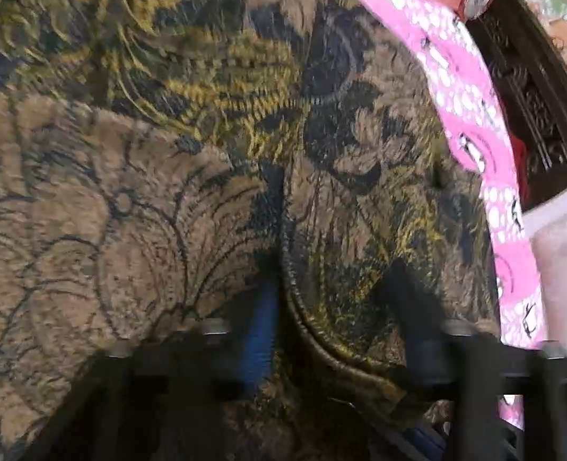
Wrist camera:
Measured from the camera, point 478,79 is 35 centimeters away.
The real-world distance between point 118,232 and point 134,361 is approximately 4 centimeters.
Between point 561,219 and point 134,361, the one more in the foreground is point 134,361.
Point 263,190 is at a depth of 12 centimeters.
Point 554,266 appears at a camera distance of 48 centimeters.
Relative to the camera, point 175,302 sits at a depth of 9 centimeters.
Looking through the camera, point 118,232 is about 9 centimeters away.
